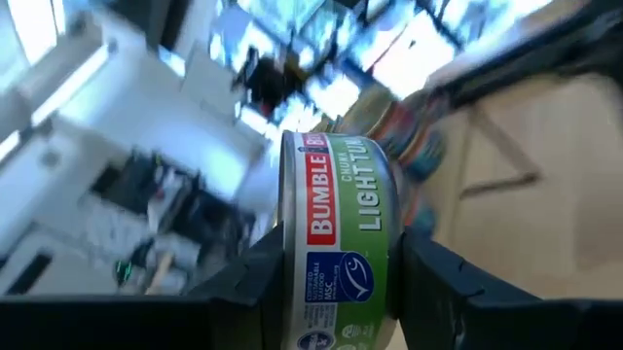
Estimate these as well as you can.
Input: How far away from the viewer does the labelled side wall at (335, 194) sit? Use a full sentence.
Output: The depth of the labelled side wall at (335, 194) is 0.1 m.
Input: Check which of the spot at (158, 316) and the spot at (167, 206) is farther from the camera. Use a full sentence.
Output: Between the spot at (158, 316) and the spot at (167, 206), the one lying at greater depth is the spot at (167, 206).
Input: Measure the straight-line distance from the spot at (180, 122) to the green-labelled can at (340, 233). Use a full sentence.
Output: distance from the spot at (180, 122) to the green-labelled can at (340, 233) is roughly 4.3 m
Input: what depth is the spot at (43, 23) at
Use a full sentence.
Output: From the viewpoint of this photo, the spot at (43, 23) is 3.4 m away.
